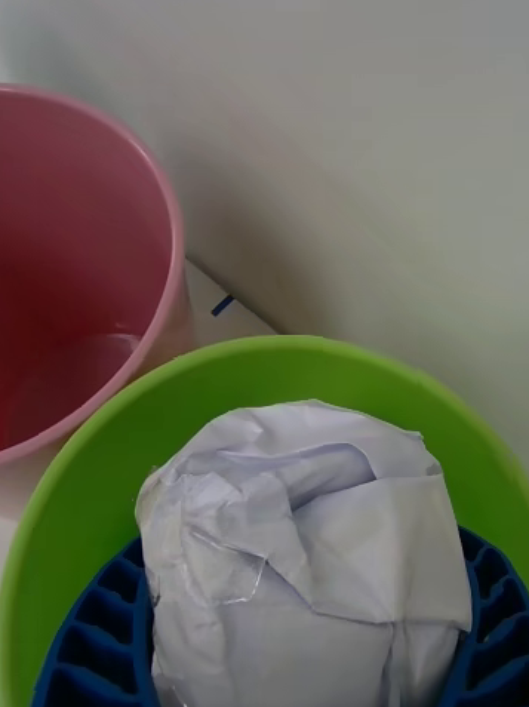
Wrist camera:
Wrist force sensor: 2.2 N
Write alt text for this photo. A wad of white paper is held by blue gripper fingers over a green container, with a pink one beside it.
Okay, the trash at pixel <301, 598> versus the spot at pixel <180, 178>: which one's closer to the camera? trash at pixel <301, 598>
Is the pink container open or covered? Open at the top
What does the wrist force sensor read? The wrist force sensor reads 2.2 N.
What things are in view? There is a pink container, a green container, crumpled white paper, blue gripper fingers, a small blue mark and a pale wall.
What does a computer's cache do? It keeps frequently used data close at hand so it can be reached faster.
